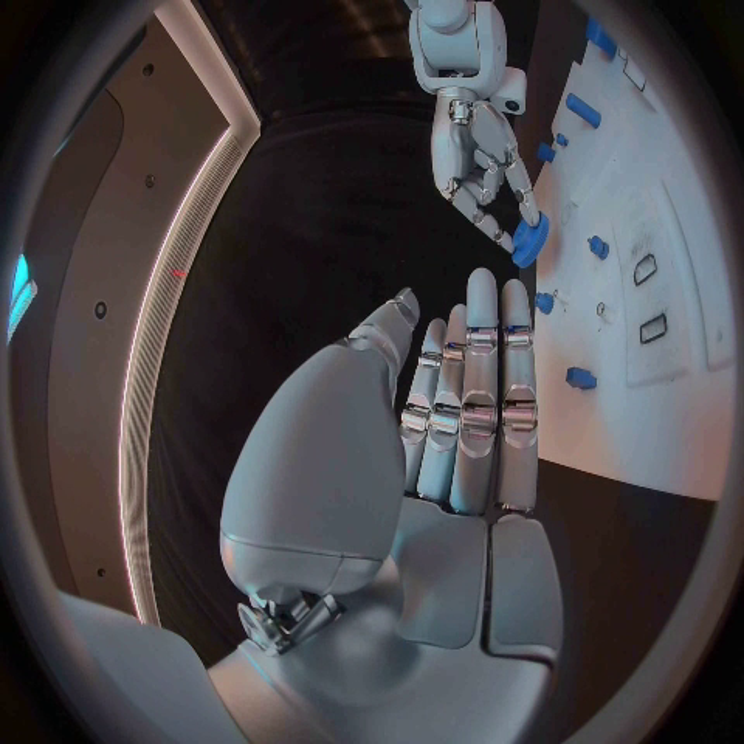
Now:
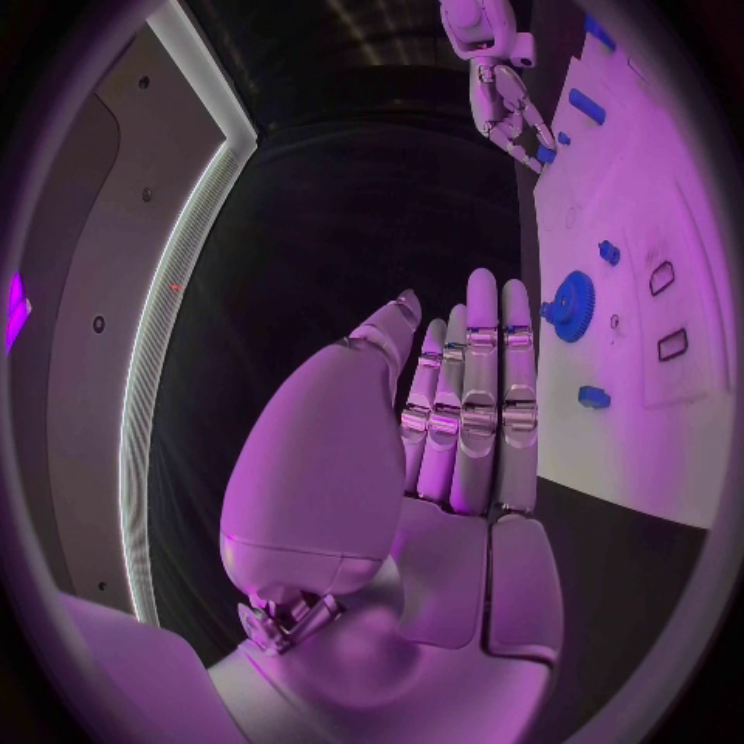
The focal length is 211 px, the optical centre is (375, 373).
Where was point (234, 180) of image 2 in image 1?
[237, 168]
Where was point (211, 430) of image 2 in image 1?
[213, 414]
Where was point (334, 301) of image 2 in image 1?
[336, 289]
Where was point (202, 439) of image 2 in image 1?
[204, 423]
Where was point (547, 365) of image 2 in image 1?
[540, 351]
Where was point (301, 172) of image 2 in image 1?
[305, 162]
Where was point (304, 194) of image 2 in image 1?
[308, 183]
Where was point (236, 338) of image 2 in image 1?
[239, 324]
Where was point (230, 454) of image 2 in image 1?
[232, 438]
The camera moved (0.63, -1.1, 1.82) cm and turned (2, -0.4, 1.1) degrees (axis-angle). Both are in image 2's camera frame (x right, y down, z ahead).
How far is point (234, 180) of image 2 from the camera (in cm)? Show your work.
Match in image 1: (237, 168)
Lens distortion: too large to triangulate
Estimated depth ≈ 105.0 cm
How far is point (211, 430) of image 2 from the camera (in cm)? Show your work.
Match in image 1: (213, 414)
Lens distortion: too large to triangulate
Estimated depth ≈ 66.4 cm
